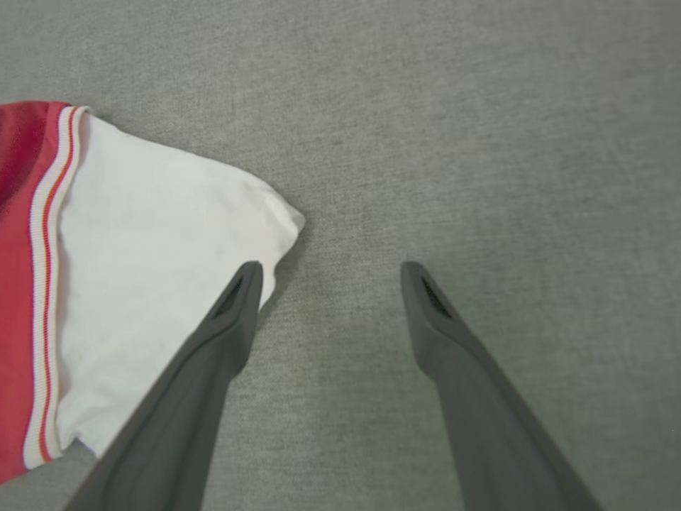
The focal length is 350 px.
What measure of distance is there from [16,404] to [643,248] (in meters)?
0.26

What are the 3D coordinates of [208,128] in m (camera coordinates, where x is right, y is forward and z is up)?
(-0.060, 0.153, 0.058)

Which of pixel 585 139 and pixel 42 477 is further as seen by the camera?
pixel 42 477

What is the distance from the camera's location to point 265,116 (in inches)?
5.85

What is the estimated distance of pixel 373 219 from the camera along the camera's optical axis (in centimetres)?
13.4

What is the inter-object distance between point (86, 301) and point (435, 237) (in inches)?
6.02

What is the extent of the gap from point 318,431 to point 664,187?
0.15 m

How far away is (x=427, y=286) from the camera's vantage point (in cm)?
9.8

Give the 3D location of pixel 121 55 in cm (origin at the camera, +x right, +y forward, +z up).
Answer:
(-11.6, 17.3, 10.6)

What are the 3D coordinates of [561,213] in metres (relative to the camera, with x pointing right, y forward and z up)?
(0.078, 0.123, 0.015)

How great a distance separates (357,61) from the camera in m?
0.15

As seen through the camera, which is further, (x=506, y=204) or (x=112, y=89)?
(x=112, y=89)

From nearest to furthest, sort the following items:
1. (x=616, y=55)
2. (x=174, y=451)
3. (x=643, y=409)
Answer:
(x=174, y=451) → (x=643, y=409) → (x=616, y=55)

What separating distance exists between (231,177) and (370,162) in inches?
2.28

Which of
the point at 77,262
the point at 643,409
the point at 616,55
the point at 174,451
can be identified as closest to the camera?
the point at 174,451

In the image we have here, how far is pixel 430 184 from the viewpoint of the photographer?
0.13 m

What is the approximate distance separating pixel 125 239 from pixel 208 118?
66 mm

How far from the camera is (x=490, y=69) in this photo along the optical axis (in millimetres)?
136

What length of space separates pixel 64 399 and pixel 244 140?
135 millimetres

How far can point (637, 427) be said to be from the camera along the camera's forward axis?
10.9 centimetres

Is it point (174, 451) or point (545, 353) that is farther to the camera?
point (545, 353)

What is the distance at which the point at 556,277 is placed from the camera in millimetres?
120

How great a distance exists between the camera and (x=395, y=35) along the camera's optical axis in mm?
145
